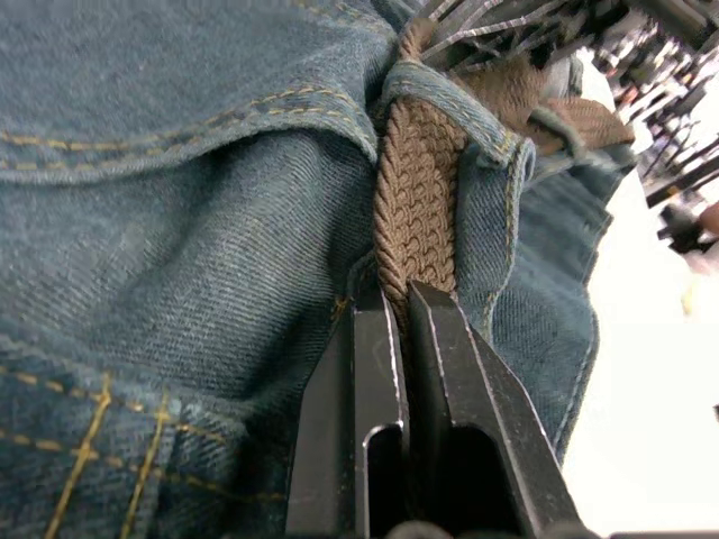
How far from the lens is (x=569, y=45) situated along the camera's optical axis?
178mm

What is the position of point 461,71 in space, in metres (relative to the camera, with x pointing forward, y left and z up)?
(0.144, -0.034, 0.065)

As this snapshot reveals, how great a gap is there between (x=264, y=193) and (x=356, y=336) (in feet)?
0.118

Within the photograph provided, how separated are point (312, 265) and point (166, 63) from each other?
0.055 meters

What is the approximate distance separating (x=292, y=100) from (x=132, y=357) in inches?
2.41

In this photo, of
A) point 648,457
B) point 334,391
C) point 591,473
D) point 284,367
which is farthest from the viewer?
point 648,457

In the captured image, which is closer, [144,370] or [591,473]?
[144,370]

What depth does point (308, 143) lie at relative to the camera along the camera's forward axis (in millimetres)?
97

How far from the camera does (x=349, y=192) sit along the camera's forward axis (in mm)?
106

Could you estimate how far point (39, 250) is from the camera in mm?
68

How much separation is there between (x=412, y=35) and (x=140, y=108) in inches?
3.27

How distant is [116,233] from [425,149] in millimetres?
70

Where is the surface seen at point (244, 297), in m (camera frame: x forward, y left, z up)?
(0.080, 0.021, -0.005)

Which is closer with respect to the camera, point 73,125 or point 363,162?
point 73,125

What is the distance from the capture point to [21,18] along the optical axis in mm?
81

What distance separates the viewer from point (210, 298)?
76 mm

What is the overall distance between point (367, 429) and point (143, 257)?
1.97 inches

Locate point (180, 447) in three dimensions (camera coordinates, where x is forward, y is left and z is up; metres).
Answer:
(0.064, 0.026, -0.026)

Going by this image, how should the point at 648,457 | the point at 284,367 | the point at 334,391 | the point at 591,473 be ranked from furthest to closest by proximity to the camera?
the point at 648,457 → the point at 591,473 → the point at 284,367 → the point at 334,391

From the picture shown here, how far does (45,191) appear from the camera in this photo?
0.072 metres

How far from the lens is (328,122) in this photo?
96mm

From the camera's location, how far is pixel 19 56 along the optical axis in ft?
0.252

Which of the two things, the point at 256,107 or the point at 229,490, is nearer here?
the point at 229,490
